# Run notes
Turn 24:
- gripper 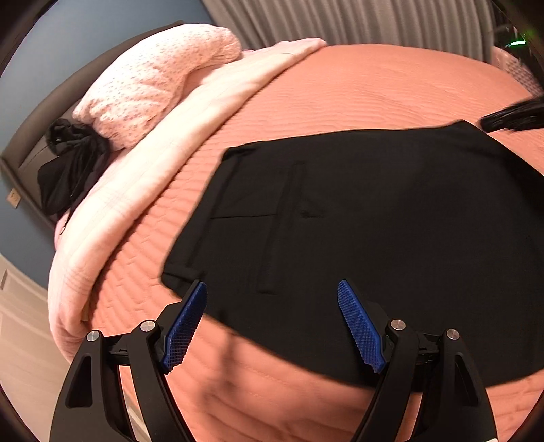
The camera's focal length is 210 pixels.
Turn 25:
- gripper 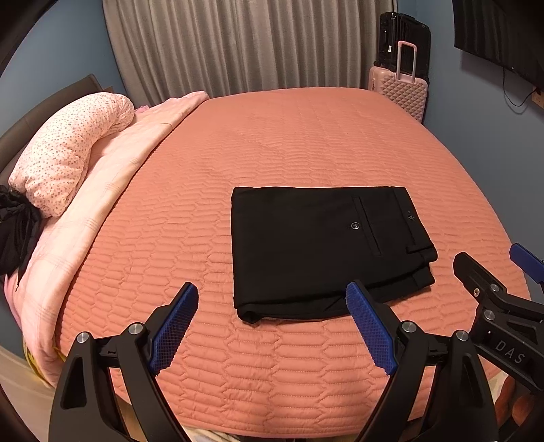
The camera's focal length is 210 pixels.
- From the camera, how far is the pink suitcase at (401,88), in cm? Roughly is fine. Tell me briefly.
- Somewhere near 100cm.
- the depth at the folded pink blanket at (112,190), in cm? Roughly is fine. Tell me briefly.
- 52cm or so.
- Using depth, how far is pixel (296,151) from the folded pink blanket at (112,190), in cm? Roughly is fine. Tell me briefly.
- Looks like 58cm.
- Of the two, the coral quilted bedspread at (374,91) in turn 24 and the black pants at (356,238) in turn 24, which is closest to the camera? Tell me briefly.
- It's the black pants.
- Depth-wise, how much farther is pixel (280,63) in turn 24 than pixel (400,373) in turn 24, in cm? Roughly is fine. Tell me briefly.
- Pixel (280,63) in turn 24 sits 46cm further back.
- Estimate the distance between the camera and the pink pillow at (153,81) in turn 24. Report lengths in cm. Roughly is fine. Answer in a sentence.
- The camera is 42cm from the pink pillow at (153,81) in turn 24.
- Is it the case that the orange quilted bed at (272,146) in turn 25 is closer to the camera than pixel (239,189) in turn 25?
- No
